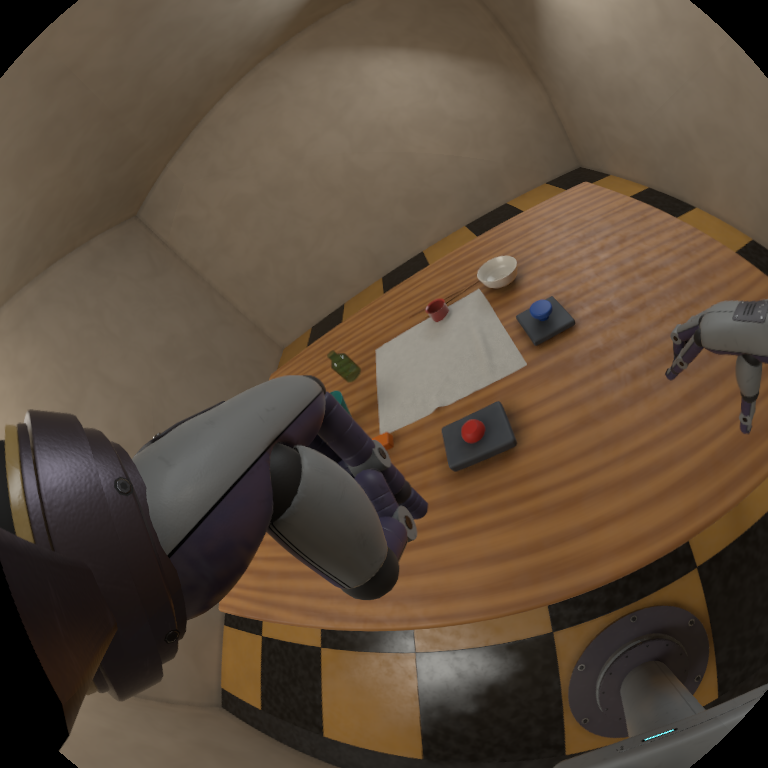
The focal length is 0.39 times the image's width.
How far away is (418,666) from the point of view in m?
0.864

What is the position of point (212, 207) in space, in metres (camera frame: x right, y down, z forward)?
(-2.017, -2.075, 2.636)

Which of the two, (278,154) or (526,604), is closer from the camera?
(526,604)

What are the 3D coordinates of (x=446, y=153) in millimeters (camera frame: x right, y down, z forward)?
(666, -2457, 2436)

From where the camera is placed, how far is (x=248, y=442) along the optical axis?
69 millimetres

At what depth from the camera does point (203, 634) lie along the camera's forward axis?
1.414 metres

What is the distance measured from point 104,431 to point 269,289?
2.604 meters

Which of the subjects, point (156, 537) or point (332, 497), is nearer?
point (156, 537)

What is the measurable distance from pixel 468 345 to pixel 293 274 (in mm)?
3174

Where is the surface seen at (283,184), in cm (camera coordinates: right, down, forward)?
(-109.8, -218.0, 259.3)

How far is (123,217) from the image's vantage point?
2.168 metres

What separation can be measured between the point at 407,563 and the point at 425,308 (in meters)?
0.834

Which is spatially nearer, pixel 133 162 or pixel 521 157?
pixel 133 162

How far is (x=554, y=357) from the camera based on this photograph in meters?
0.607

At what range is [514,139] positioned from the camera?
2249 millimetres

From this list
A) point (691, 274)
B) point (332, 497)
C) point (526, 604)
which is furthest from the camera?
point (691, 274)

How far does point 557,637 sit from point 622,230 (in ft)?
4.716

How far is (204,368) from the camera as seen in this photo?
9.185ft

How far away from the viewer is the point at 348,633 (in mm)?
1140

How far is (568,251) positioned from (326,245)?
296.8 centimetres

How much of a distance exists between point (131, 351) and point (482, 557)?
3.075 m

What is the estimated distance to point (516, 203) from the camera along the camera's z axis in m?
2.666

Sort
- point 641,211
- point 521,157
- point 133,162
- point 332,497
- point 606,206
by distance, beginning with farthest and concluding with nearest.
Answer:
point 521,157
point 133,162
point 606,206
point 641,211
point 332,497
